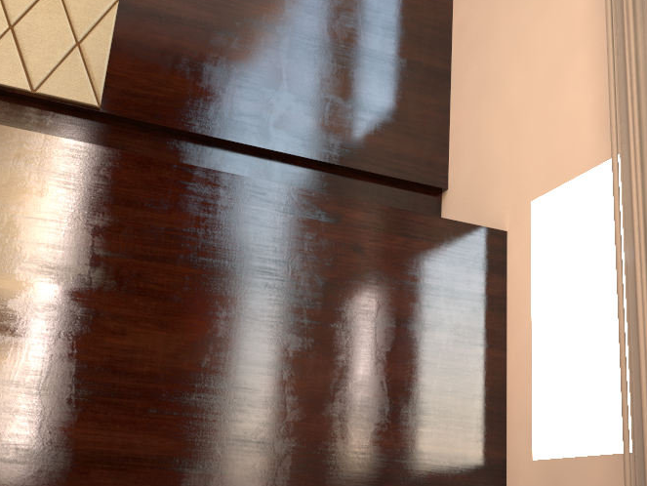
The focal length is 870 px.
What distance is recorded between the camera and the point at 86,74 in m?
4.08

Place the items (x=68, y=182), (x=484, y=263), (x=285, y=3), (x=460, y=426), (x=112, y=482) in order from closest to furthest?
(x=112, y=482), (x=68, y=182), (x=460, y=426), (x=484, y=263), (x=285, y=3)

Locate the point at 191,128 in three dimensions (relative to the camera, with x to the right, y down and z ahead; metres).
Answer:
(-0.64, -0.56, 4.23)

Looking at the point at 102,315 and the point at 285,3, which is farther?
the point at 285,3

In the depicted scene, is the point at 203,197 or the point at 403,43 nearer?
the point at 203,197

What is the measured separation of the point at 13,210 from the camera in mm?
3237

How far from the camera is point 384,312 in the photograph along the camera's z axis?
3678mm

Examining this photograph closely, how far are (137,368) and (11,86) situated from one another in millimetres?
1532

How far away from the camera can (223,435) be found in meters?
3.30

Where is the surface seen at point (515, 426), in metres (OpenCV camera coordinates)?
(0.82, 0.78, 3.68)

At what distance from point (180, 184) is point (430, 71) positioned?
1.94 meters

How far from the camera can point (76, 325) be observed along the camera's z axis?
126 inches

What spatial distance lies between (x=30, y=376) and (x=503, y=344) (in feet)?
6.50

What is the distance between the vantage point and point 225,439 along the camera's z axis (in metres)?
3.30

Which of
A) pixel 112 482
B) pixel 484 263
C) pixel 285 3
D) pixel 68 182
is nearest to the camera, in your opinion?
pixel 112 482

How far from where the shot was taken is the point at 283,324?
11.5ft

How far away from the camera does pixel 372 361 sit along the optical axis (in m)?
3.60

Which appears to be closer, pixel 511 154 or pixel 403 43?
pixel 511 154

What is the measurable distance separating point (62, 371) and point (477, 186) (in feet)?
7.33

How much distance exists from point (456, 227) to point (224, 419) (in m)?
1.37

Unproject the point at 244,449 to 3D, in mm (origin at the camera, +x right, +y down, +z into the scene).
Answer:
(-299, 782, 3310)

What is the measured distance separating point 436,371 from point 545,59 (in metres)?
1.53

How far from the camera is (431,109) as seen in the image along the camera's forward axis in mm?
4781
